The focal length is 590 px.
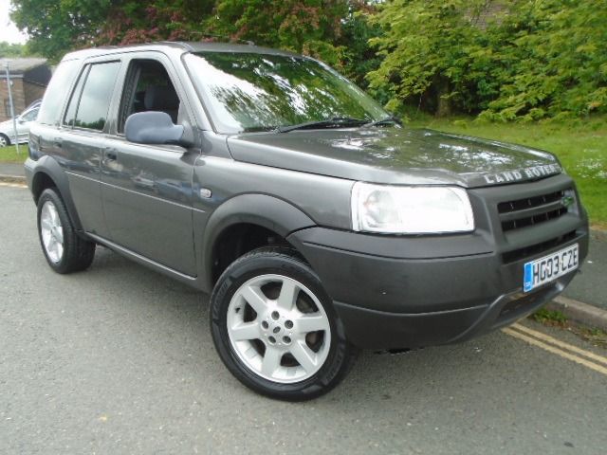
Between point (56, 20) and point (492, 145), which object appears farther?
point (56, 20)

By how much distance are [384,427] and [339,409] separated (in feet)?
0.88

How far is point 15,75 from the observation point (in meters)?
35.1

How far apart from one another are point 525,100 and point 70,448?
578 centimetres

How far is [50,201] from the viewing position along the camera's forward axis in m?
5.07

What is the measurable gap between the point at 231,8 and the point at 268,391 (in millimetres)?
8094

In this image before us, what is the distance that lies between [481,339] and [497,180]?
151 centimetres

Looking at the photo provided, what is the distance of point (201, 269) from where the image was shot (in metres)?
3.43

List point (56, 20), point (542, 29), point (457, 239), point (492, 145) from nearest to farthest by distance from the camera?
point (457, 239)
point (492, 145)
point (542, 29)
point (56, 20)

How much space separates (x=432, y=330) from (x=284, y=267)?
2.54 feet

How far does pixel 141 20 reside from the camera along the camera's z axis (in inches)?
512

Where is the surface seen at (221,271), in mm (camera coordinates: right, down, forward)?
(-488, 262, 3486)

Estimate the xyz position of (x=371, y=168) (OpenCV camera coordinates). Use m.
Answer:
(0.31, -0.27, 2.68)

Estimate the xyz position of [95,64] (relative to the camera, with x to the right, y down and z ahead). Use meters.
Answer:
(-1.65, -1.29, 4.63)

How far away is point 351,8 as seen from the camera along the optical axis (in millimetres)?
10477

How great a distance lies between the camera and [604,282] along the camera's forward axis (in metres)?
4.71

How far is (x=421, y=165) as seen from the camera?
278 centimetres

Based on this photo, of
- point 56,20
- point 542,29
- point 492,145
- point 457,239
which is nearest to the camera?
point 457,239

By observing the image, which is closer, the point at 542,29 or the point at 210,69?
the point at 210,69

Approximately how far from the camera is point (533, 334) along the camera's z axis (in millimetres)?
4016

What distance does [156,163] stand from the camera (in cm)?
364

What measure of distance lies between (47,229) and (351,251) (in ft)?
12.2

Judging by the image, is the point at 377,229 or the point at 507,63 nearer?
the point at 377,229
